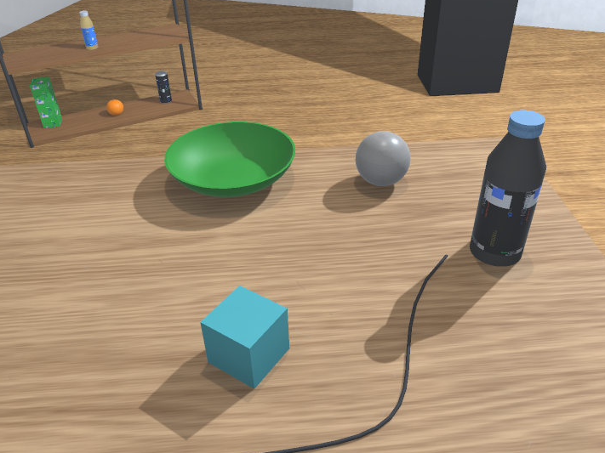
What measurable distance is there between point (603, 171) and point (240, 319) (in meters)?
1.967

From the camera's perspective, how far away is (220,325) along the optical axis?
462mm

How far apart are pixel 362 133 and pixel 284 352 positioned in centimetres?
188.8

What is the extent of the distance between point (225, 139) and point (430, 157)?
27.7 centimetres

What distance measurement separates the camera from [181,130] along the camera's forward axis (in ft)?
7.754

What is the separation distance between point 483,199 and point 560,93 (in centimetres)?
230.7

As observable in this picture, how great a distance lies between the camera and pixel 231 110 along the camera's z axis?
98.24 inches

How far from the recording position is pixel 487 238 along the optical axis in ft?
1.882

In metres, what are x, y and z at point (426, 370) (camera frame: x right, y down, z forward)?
(0.106, 0.123, 0.485)

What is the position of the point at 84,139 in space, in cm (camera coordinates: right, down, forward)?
(-88.8, -35.4, 231.8)

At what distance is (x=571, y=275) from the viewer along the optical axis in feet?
1.882

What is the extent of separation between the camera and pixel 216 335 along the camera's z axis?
1.516 feet

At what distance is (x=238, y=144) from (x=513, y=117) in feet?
1.237

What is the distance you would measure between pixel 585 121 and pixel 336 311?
7.208ft

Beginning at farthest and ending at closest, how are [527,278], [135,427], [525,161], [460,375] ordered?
[527,278] → [525,161] → [460,375] → [135,427]

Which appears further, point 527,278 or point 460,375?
point 527,278

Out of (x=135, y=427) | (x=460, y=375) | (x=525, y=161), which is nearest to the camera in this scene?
(x=135, y=427)

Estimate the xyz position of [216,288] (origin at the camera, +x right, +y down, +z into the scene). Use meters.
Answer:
(-0.086, 0.062, 0.570)

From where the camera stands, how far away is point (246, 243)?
0.625m

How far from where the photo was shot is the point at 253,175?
0.726m

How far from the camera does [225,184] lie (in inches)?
27.95

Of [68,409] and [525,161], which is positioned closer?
[68,409]
